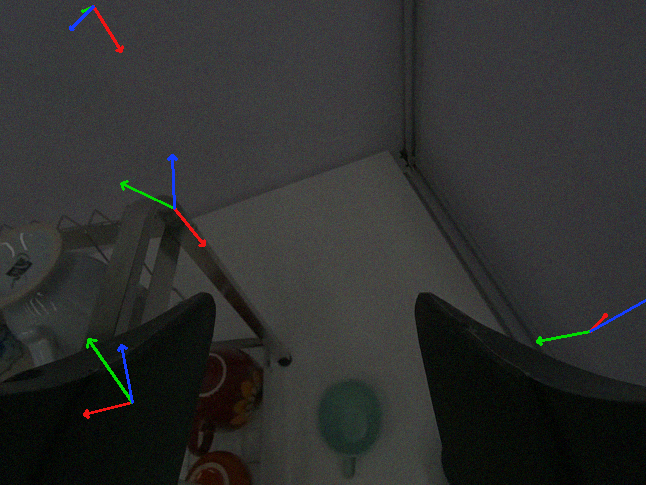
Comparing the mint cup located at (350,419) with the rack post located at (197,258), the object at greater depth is the mint cup.
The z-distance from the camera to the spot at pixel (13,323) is 9.6 inches.
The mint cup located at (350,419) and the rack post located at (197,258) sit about 12.9 inches from each other.
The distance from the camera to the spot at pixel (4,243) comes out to 10.2 inches.
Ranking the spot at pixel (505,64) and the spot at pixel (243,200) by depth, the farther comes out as the spot at pixel (243,200).
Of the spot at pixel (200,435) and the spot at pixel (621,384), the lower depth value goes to the spot at pixel (621,384).
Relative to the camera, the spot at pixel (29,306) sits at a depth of 9.4 inches.
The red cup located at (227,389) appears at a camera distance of 19.6 inches.
